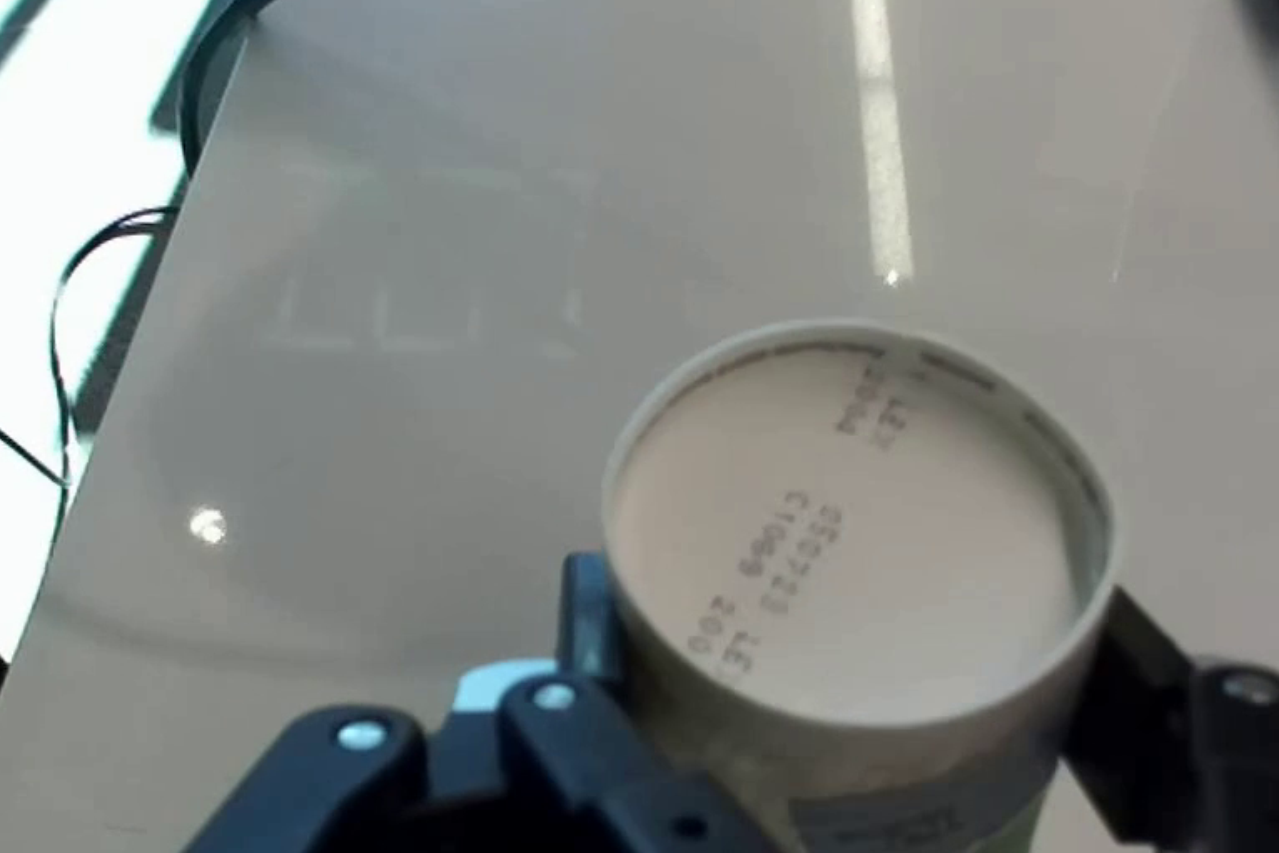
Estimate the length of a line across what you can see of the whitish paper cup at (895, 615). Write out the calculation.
True span ≈ 6.5 cm
Edge pixels: (645, 402), (1058, 754)
Apparent span = √((1058 − 645)² + (754 − 402)²) = 543 px
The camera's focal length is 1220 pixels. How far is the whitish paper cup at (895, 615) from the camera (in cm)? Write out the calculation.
Distance = focal length × true span / apparent span = 1220 × 6.5 / 543 = 14.6 cm
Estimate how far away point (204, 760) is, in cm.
27.2
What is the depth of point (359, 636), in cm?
28.9
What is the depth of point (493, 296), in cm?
35.0
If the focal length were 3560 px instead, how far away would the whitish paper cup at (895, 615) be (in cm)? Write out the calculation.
Distance = focal length × true span / apparent span = 3560 × 6.5 / 543 = 42.6 cm
